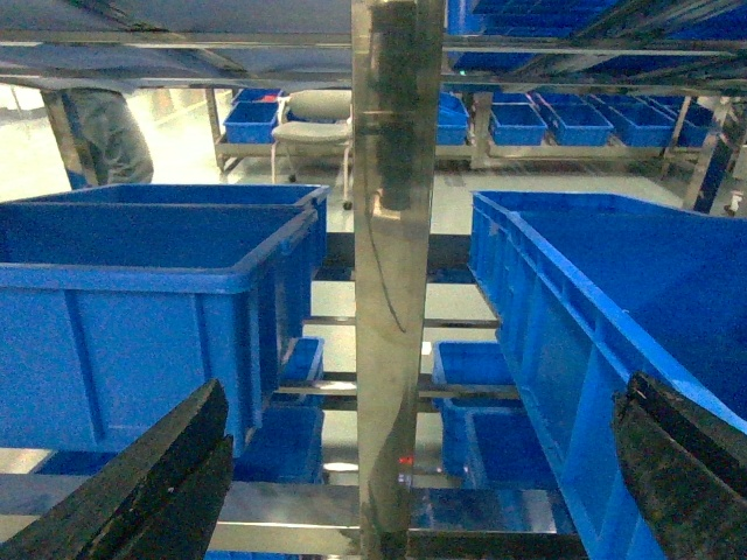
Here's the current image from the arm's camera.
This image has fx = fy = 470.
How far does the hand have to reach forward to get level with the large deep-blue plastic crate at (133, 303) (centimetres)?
23.3 centimetres more.
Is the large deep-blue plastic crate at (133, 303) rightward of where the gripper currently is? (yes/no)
No.
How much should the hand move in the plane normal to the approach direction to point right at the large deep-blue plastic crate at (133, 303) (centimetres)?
Go 20.2 centimetres left and 12.3 centimetres down.
